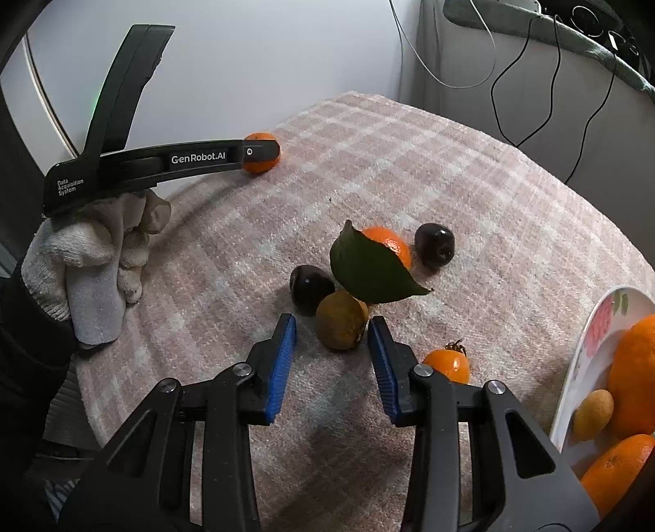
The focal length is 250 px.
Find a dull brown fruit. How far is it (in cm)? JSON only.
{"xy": [342, 316], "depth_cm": 11.1}
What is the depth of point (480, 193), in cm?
16.5
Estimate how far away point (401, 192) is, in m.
0.18
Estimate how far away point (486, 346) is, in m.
0.11
